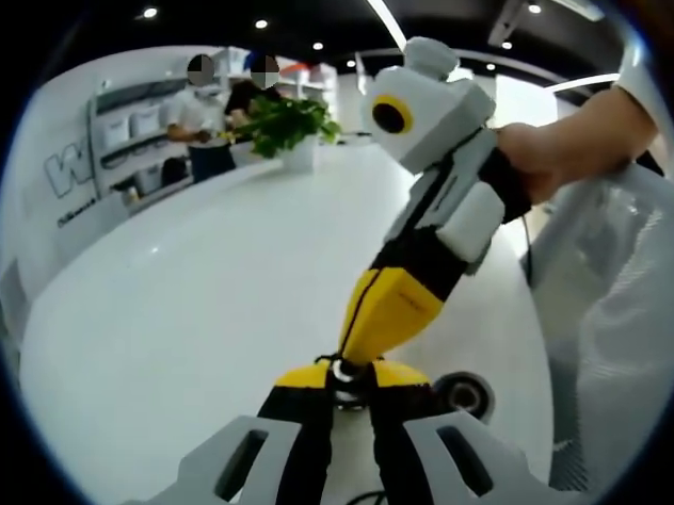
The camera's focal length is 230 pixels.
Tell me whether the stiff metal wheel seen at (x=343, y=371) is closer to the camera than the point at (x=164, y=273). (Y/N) Y
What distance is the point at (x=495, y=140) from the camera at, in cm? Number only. 8.1
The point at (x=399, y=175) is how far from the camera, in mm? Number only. 609
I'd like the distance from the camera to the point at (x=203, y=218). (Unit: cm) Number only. 44.2
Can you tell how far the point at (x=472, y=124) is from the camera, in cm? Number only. 9.0
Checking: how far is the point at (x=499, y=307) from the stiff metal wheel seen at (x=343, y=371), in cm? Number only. 15.4
